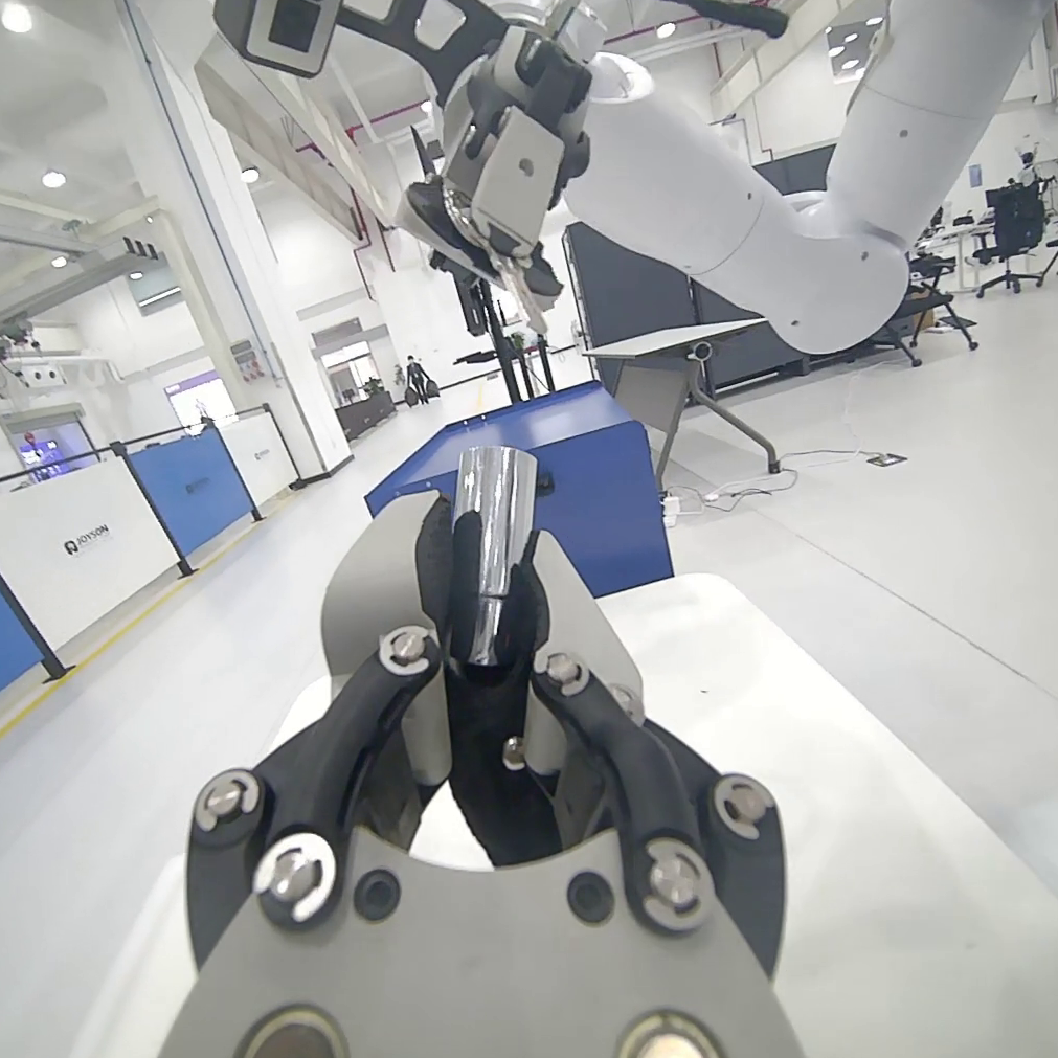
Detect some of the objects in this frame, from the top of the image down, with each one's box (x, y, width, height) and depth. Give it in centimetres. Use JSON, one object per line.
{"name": "white folding table", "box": [584, 318, 196, 172], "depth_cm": 252.1}
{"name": "blue metal cabinet", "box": [365, 382, 308, 214], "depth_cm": 68.9}
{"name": "white barrier panel", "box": [219, 412, 78, 92], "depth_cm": 585.6}
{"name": "blue barrier panel", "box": [130, 429, 120, 126], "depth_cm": 456.9}

